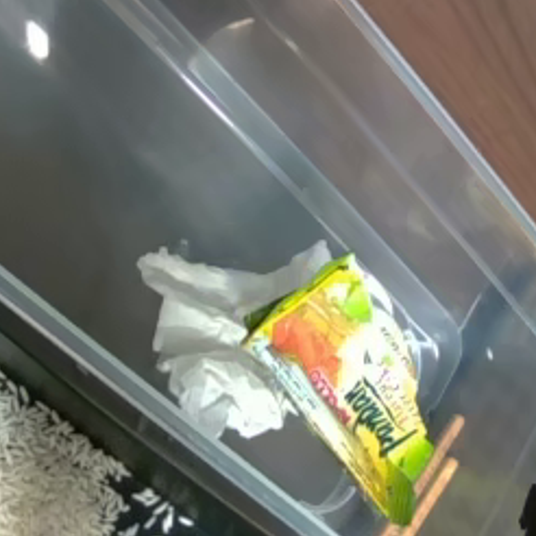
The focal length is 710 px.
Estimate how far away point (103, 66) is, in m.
0.283
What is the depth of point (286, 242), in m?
0.320
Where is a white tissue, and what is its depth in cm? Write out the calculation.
Location: (229, 399)
Edges: (234, 271), (243, 434)
Apparent size = √((243 - 234)² + (434 - 271)²) = 163 px
True size ≈ 6.4 cm
Distance = focal length × true size / apparent size = 710 × 6.4 / 163 = 27.9 cm
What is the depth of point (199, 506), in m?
0.301
